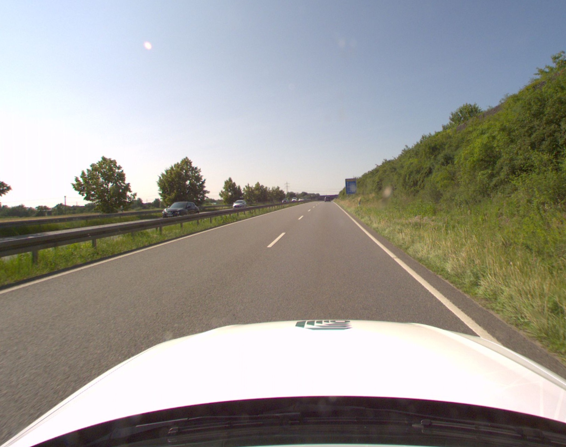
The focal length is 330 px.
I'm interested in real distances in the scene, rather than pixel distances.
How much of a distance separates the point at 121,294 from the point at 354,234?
29.9ft

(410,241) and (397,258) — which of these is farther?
(410,241)

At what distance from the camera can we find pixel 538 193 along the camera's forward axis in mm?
9087

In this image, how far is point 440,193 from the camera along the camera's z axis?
1863cm

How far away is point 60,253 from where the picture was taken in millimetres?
9883

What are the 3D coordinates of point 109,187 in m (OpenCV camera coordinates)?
(-17.90, -3.88, 36.92)

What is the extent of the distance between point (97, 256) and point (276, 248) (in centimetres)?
482

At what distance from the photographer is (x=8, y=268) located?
801cm

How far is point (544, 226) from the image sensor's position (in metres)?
7.98

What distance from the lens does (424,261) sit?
7.22 metres

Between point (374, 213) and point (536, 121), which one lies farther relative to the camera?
point (374, 213)

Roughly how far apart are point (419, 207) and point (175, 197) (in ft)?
125

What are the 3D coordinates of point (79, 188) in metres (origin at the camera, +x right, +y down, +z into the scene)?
(-19.01, -3.43, 33.73)

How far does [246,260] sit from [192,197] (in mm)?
42654

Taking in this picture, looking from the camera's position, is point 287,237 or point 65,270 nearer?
point 65,270

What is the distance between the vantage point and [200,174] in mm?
52993

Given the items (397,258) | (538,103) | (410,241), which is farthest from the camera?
(538,103)

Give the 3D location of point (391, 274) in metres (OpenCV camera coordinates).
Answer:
(2.12, 0.96, 6.34)

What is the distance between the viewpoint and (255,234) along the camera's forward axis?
1383 centimetres

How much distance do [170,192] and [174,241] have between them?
3916 cm

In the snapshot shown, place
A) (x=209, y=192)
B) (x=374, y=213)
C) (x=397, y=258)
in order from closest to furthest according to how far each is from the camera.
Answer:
(x=397, y=258)
(x=374, y=213)
(x=209, y=192)

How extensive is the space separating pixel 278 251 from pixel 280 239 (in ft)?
8.32

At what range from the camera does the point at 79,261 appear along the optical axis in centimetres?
926
